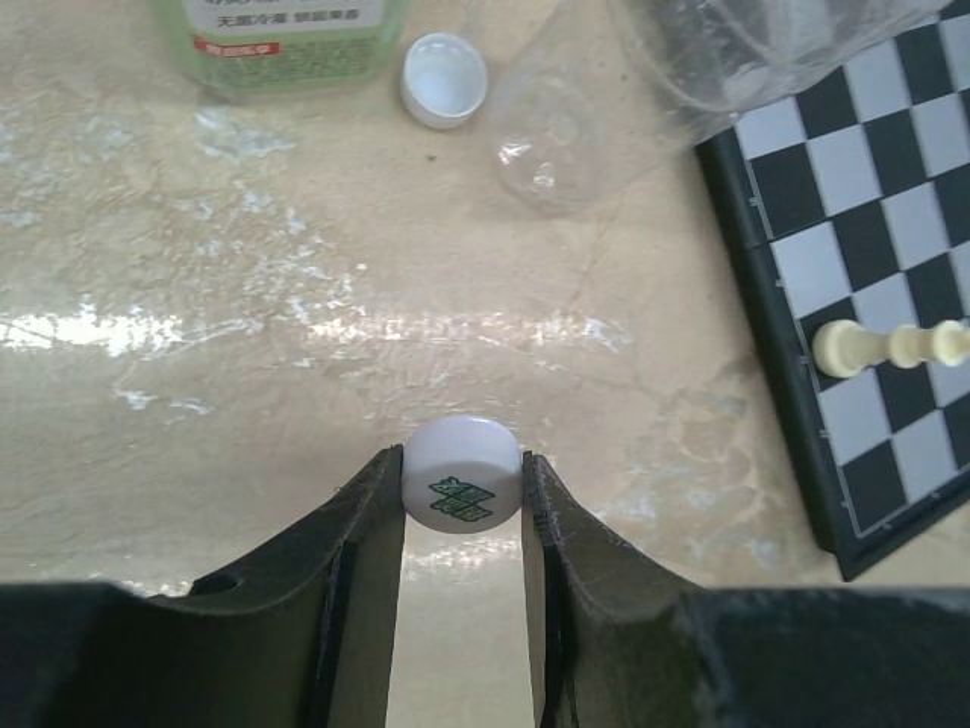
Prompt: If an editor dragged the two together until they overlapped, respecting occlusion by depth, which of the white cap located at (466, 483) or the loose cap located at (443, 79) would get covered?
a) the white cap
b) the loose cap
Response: b

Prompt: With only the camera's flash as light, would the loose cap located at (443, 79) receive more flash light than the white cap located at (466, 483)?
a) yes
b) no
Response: b

